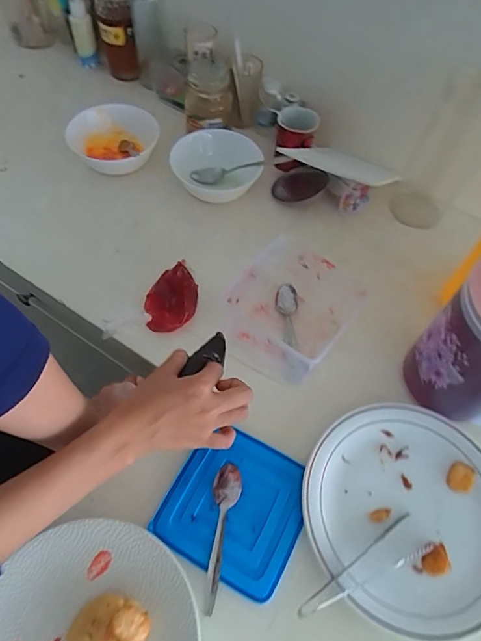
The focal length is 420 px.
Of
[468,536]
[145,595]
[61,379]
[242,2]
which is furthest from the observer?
[242,2]

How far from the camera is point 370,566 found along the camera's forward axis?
41.1cm

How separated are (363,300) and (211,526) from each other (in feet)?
1.02

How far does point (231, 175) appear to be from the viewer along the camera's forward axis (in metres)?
0.67

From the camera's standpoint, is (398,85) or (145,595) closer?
(145,595)

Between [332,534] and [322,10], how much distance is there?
71.5 centimetres

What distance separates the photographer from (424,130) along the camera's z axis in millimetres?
686

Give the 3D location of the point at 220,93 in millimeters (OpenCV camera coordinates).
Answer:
(-31, -344, 643)

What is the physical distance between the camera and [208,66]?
643mm

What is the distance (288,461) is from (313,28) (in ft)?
2.17

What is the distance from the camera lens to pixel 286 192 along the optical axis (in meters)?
0.72

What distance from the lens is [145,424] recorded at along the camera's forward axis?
35.8 centimetres

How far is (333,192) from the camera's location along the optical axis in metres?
0.67

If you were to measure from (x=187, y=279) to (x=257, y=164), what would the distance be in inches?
9.16

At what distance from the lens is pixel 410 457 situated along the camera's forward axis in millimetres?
475

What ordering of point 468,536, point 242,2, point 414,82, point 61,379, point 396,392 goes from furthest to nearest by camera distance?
1. point 242,2
2. point 414,82
3. point 396,392
4. point 468,536
5. point 61,379

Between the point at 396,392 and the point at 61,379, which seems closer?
the point at 61,379

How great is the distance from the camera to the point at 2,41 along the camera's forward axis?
3.127ft

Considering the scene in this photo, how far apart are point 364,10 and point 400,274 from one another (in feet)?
1.19

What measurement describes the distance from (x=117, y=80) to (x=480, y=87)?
65.3cm

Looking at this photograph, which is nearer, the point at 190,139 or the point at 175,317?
the point at 175,317

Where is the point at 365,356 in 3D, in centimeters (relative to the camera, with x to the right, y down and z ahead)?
(16.0, 4.6, 54.3)

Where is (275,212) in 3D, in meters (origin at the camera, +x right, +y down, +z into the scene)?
(0.055, -0.171, 0.676)
